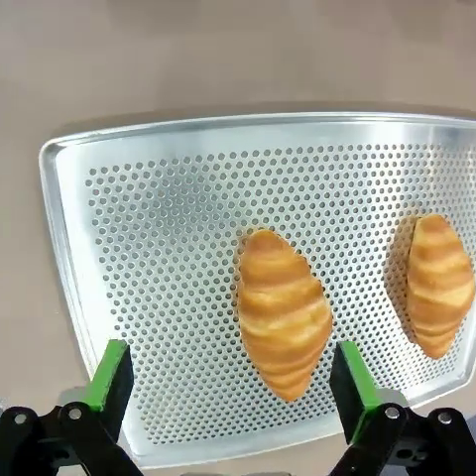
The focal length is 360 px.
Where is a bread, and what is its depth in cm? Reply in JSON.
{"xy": [285, 311], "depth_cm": 23.6}
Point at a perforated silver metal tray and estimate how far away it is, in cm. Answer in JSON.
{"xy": [152, 203], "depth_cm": 24.3}
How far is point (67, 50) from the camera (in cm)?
20.2
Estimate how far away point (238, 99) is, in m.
0.23
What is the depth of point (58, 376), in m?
0.27
